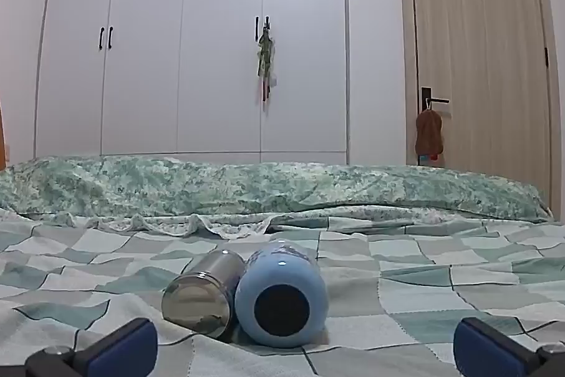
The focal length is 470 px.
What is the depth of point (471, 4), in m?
2.331
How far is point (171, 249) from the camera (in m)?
0.881
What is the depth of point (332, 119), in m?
2.342
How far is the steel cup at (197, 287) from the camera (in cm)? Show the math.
Real size ≈ 5.7 cm
Edge pixels: (171, 281), (233, 297)
Size in pixels = √((233 − 171)² + (297 − 281)²) = 64 px
Depth = focal length × real size / size in pixels = 470 × 5.7 / 64 = 41.9 cm
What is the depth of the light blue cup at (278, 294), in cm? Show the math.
Real size ≈ 7.8 cm
Edge pixels: (235, 294), (327, 294)
Size in pixels = 327 − 235 = 92 px
Depth = focal length × real size / size in pixels = 470 × 7.8 / 92 = 39.8 cm
